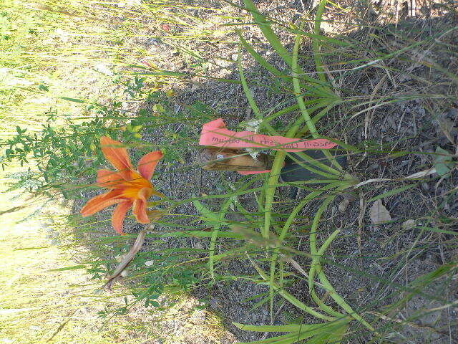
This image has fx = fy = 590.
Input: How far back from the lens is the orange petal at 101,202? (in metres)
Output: Around 0.741m.
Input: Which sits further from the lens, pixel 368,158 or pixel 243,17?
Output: Pixel 243,17.
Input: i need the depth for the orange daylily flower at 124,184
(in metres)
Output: Around 0.749m.
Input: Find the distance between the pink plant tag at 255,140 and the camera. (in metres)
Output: Around 0.724m.
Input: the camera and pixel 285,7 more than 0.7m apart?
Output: Yes.
